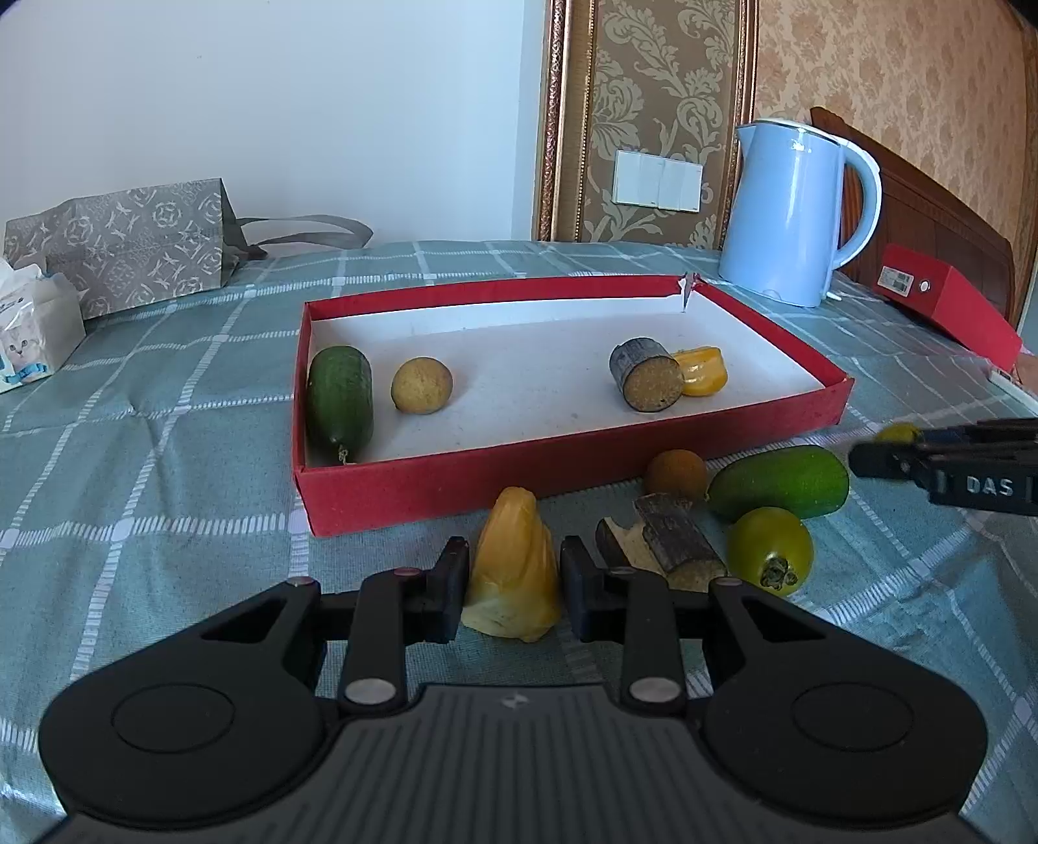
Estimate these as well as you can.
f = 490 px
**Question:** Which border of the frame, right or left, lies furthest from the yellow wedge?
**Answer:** left

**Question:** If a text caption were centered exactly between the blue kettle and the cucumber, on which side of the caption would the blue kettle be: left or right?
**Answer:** right

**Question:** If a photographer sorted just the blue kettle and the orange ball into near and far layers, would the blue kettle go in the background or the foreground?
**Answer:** the background

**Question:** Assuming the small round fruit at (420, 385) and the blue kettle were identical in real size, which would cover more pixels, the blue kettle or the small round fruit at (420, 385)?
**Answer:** the small round fruit

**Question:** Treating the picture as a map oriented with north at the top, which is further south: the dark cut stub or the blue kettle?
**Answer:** the dark cut stub

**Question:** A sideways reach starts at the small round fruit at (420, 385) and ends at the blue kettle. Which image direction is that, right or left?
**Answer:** right

